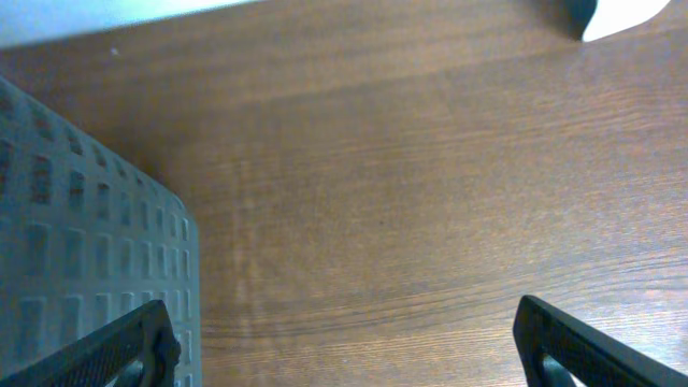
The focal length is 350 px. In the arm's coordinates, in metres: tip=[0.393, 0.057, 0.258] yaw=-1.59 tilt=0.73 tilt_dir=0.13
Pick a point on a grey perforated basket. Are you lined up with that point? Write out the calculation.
Grey perforated basket: pixel (99, 231)
Where the gripper would land, going straight down: (377, 296)
Gap right in the image ≈ -0.168 m
Gap up in the image ≈ 0.041 m
Image right, in the arm's axes = (cos(yaw), sin(yaw)) = (cos(-1.59), sin(-1.59)) = (-0.019, -1.000)
Image up, in the arm's axes = (-sin(yaw), cos(yaw)) = (1.000, -0.019)
Move = gap right × image right + gap up × image up = -0.168 × (-0.019, -1.000) + 0.041 × (1.000, -0.019) = (0.044, 0.167) m
Goal = tip + move = (0.393, 0.057) + (0.044, 0.167) = (0.437, 0.224) m
Distance to move = √(0.044² + 0.167²) = 0.173 m
Lined up (within 0.02 m)? 0.173 ≥ 0.02, so no
